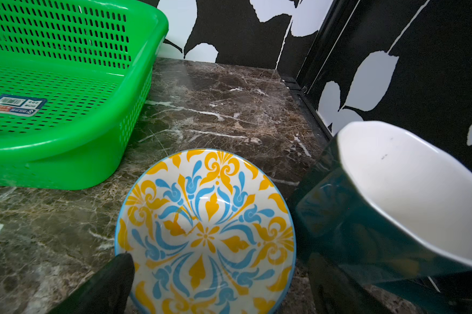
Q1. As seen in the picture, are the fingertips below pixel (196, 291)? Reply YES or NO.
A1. NO.

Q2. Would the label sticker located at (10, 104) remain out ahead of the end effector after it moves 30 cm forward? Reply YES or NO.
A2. NO.

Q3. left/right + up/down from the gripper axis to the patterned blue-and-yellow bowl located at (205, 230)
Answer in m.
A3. left by 0.013; down by 0.043

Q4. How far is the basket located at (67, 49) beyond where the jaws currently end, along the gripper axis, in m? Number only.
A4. 0.252

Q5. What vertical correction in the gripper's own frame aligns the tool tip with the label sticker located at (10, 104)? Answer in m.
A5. up by 0.041

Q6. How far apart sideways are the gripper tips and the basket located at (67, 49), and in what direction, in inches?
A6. left by 9.2

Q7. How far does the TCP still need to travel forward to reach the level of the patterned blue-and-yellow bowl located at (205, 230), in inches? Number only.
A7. 2.3

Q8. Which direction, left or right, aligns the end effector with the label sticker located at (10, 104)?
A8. left

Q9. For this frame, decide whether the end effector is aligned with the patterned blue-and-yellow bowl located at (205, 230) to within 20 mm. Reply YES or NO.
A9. NO.

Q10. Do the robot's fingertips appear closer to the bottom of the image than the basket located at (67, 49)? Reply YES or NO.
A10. YES.

